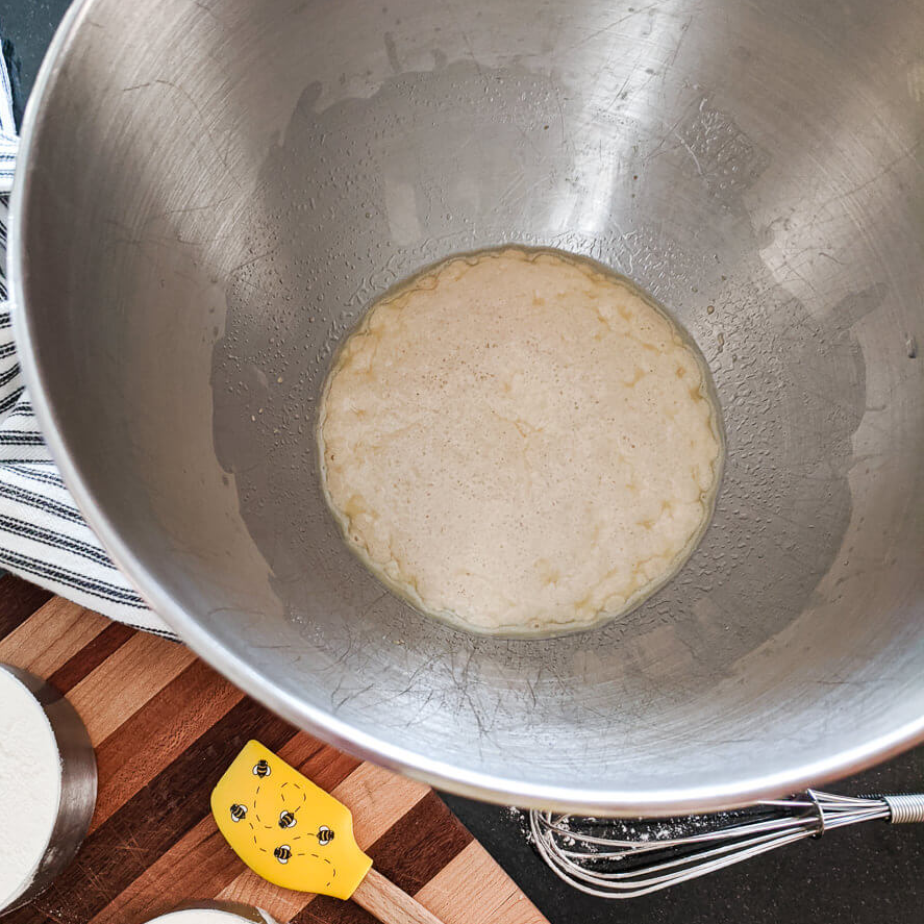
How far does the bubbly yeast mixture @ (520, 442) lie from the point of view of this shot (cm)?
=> 42.1 centimetres
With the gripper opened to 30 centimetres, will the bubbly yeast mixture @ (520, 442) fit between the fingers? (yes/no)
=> yes
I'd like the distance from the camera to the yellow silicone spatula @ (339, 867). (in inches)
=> 15.7 inches
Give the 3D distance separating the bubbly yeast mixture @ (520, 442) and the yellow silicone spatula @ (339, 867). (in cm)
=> 13.8 centimetres
